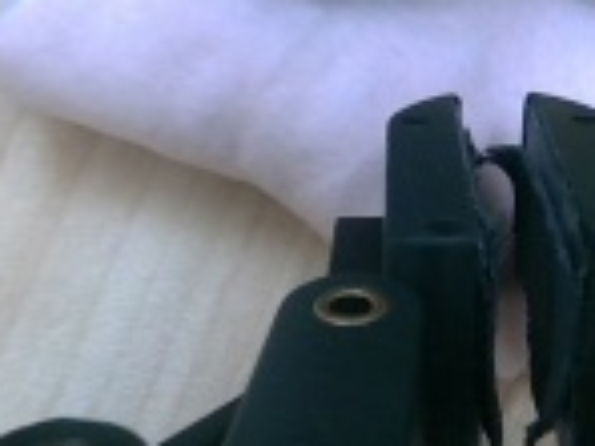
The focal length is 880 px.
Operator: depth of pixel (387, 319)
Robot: ~6.7cm
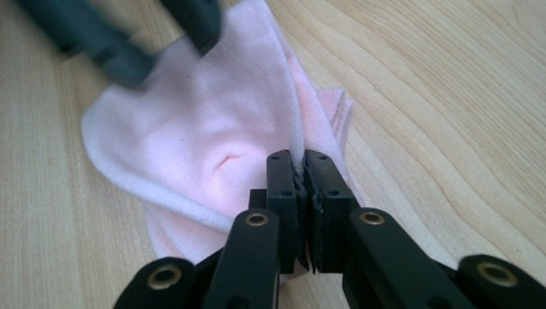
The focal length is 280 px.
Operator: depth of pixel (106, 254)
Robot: ~10.7cm
